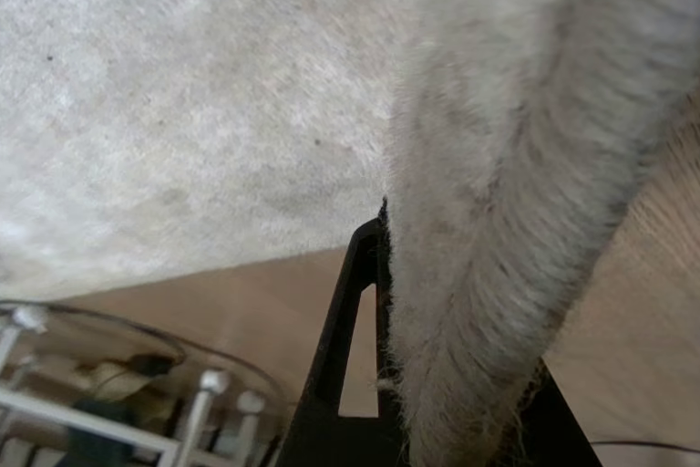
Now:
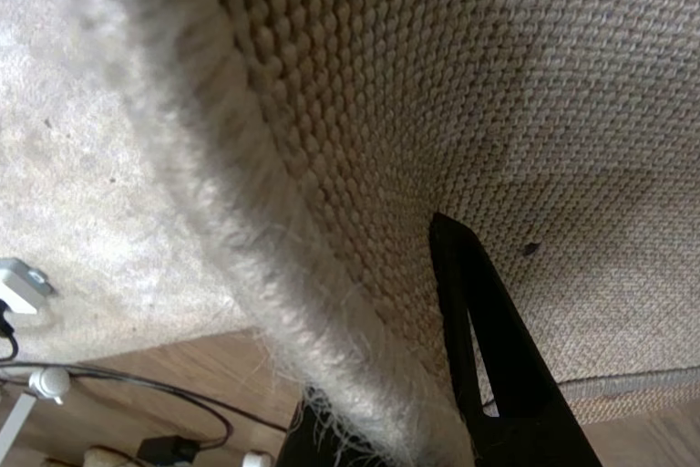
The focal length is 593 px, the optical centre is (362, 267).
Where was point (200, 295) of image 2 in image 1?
[89, 262]
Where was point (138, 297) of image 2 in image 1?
[51, 261]
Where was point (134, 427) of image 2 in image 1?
[121, 347]
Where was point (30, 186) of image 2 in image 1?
out of view
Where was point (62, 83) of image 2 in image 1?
out of view
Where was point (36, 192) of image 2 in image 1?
out of view
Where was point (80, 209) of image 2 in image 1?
out of view
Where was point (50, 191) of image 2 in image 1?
out of view
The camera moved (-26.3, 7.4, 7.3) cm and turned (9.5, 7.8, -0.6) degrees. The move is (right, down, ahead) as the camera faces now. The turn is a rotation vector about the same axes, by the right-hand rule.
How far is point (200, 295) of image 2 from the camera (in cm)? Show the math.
Same point in image 1: (89, 262)
Lens distortion: small
With the camera's turn undone = (89, 262) rotated by (-9.5, -7.8, 0.6) degrees = (-21, 361)
Shift in x = -21 - 200 = -221 px
Pixels from centre = -21 - 362 = -383 px
Depth = (focal length * move right - pixels from centre * move ahead) / shift = (593 * (-26.3) - (-383) * 7.3) / (-221) = (-15595.9 - (-2795.9)) / (-221) = -12800 / (-221) = 57.9 cm
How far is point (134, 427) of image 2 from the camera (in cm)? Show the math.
Same point in image 1: (121, 347)
Lens distortion: small
With the camera's turn undone = (121, 347) rotated by (-9.5, -7.8, 0.6) degrees = (7, 457)
Shift in x = 7 - 134 = -127 px
Pixels from centre = 7 - 362 = -355 px
Depth = (focal length * move right - pixels from centre * move ahead) / shift = (593 * (-26.3) - (-355) * 7.3) / (-127) = (-15595.9 - (-2591.5)) / (-127) = -13004.4 / (-127) = 102.4 cm
